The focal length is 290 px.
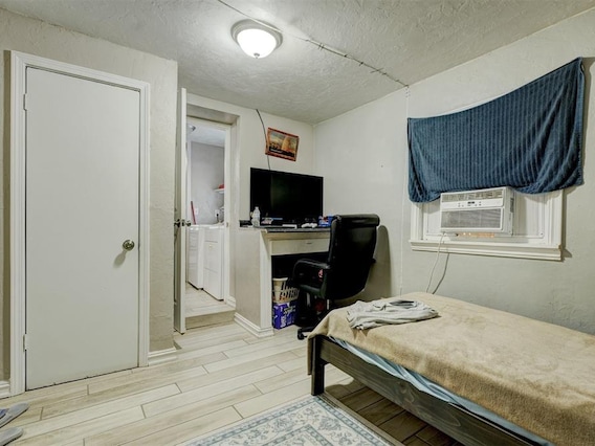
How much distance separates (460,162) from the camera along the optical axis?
2.24 meters

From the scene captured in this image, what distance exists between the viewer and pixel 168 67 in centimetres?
229

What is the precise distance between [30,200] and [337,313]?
200 cm

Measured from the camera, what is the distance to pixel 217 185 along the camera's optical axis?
5446 millimetres

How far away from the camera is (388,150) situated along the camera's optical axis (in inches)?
112

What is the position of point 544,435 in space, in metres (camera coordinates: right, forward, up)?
(0.77, 0.88, -0.66)

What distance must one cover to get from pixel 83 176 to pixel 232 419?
5.79 ft

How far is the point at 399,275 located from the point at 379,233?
1.50 ft

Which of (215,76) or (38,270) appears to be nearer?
(38,270)

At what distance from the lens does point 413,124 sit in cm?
259

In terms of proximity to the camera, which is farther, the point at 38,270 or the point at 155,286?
the point at 155,286

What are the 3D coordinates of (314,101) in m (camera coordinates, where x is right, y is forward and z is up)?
(0.19, 3.04, 1.26)

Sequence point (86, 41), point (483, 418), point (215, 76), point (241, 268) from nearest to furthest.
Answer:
1. point (483, 418)
2. point (86, 41)
3. point (215, 76)
4. point (241, 268)

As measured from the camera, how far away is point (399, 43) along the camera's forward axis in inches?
79.5

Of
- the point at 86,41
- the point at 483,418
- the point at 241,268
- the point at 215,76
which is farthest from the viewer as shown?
the point at 241,268

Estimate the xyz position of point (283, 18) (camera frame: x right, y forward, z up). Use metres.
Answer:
(-0.08, 1.80, 1.25)

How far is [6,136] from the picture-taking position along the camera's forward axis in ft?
5.99

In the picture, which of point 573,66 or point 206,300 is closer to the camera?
point 573,66

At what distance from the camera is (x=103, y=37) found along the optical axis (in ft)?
6.73

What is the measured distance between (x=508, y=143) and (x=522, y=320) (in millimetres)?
1157

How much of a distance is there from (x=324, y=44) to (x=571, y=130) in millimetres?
1653

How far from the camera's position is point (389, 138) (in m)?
2.85

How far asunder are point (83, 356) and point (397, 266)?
99.5 inches
